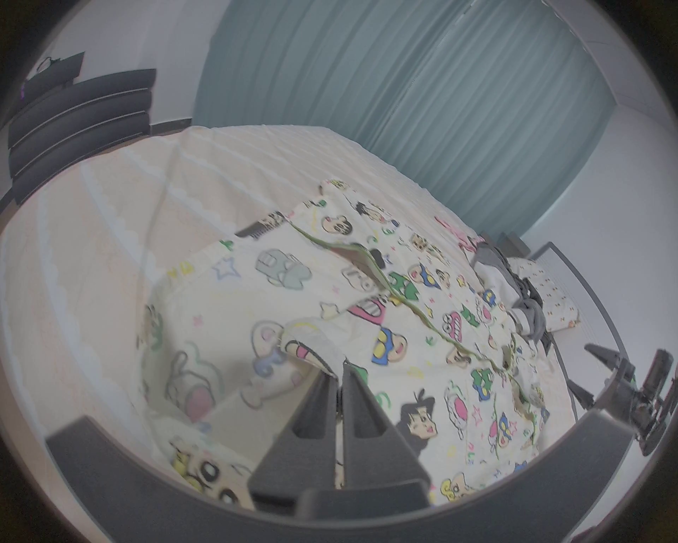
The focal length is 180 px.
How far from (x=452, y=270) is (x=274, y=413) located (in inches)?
14.95

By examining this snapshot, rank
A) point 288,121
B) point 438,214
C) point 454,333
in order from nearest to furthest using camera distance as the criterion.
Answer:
point 454,333
point 438,214
point 288,121

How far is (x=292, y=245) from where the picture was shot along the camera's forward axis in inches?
7.06

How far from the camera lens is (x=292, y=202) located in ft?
0.779

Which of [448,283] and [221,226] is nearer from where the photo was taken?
[221,226]

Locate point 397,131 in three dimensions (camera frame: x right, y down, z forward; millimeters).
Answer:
(427, -997, 1078)

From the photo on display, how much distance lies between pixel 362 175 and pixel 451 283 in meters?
0.382

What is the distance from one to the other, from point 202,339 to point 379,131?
4.932ft

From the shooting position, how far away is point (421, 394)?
0.132m

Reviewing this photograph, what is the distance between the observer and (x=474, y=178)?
1.158m

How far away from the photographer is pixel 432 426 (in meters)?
0.115

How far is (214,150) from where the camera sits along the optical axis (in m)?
0.240

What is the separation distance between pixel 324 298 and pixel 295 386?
7.4cm

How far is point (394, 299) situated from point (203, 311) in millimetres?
172

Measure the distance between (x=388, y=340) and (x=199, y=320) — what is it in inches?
5.88

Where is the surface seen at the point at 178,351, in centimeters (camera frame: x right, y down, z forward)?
(-9.0, 4.5, 7.7)

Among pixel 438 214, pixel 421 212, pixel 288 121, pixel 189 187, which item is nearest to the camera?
pixel 189 187

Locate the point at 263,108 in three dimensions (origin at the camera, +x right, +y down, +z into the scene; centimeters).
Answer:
(-58.6, -128.0, 107.8)

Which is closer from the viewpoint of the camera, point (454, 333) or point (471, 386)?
point (471, 386)

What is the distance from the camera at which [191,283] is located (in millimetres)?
108

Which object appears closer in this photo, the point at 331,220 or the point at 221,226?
the point at 221,226

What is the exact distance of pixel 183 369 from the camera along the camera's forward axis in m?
0.073

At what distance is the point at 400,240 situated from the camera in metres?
0.291
